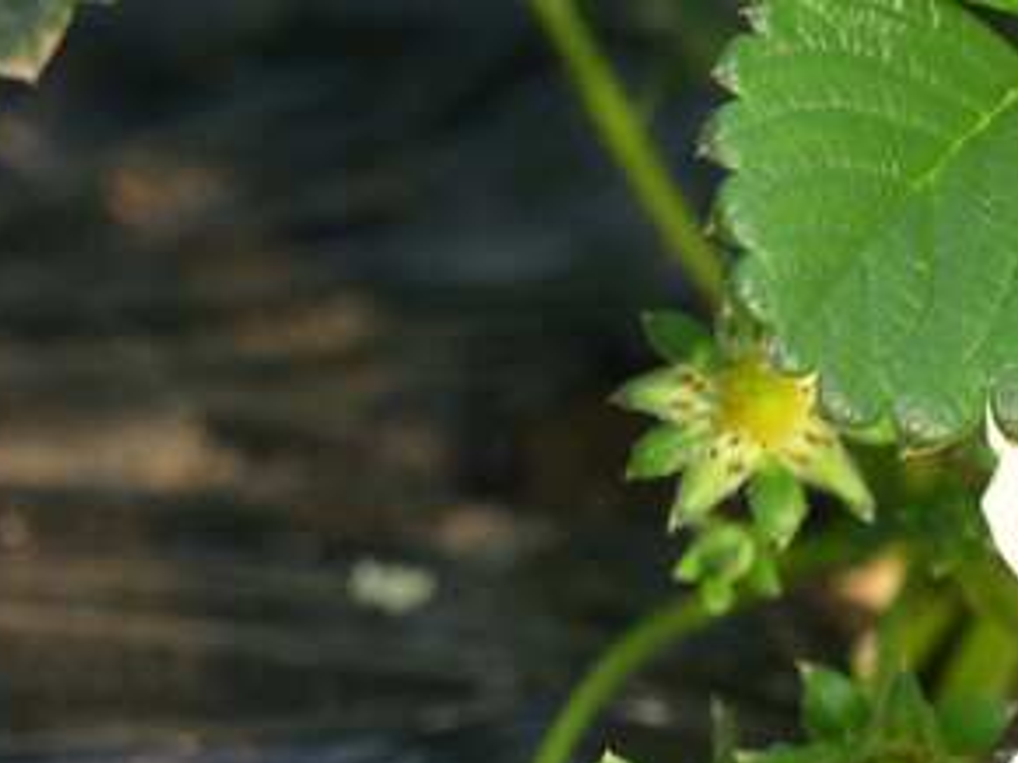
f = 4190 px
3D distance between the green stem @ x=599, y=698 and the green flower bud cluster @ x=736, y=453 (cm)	5.0
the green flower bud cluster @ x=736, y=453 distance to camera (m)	0.357
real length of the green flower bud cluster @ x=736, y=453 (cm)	2.5
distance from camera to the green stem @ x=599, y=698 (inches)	15.7
